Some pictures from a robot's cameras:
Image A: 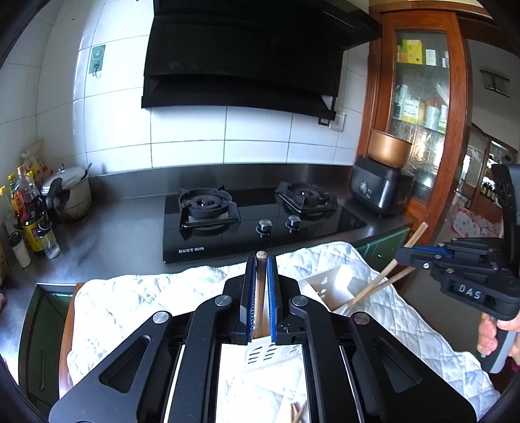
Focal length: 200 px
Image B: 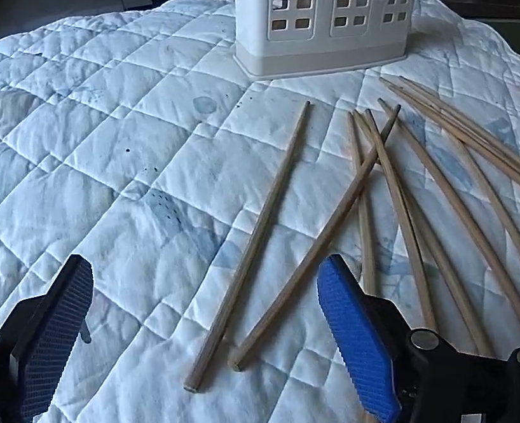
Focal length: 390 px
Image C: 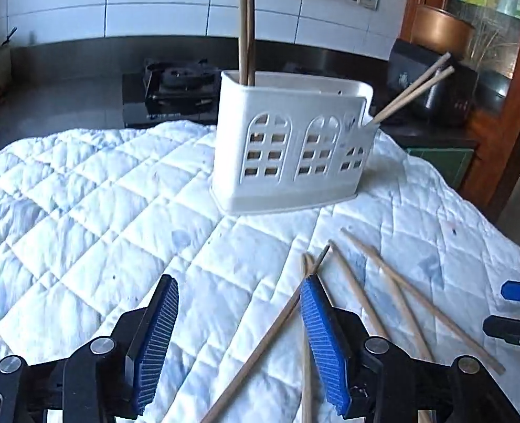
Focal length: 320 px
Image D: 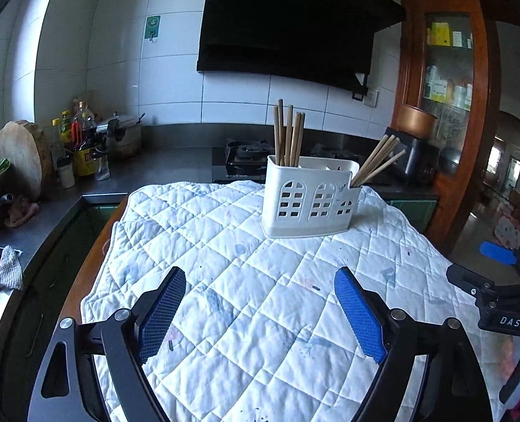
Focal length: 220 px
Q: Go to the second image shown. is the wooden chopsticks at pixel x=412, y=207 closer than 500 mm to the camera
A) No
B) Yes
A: B
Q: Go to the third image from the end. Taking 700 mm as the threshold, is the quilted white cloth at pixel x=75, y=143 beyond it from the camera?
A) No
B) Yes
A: A
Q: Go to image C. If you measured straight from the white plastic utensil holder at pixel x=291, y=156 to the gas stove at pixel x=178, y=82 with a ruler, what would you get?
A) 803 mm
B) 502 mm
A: B
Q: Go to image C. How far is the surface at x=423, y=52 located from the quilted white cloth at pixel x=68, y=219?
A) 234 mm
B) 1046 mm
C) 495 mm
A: B
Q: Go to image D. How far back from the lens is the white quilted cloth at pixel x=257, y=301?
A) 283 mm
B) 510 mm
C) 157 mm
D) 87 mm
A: A
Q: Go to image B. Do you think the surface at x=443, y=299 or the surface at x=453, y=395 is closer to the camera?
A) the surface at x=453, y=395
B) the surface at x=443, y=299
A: A
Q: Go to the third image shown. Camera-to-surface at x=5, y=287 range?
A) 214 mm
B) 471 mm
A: A
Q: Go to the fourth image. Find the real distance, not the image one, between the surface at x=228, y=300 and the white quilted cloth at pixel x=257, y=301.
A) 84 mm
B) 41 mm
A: B
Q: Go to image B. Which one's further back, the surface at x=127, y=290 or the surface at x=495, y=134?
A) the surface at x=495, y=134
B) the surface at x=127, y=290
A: A
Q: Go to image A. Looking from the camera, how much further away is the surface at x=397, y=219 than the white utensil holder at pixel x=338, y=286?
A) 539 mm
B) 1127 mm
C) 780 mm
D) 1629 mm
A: A
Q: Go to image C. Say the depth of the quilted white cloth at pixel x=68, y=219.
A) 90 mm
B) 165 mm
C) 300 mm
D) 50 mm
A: C
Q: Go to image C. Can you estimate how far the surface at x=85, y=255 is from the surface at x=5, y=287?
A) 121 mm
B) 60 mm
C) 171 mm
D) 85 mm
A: D
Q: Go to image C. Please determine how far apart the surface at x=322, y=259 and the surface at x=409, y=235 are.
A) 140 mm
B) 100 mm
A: A
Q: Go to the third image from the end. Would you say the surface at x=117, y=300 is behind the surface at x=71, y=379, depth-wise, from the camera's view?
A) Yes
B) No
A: A
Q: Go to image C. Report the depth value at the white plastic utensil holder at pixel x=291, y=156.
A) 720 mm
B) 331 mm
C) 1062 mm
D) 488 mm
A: B
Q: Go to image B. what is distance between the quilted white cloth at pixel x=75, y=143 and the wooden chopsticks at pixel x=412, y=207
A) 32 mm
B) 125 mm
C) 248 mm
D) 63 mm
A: C
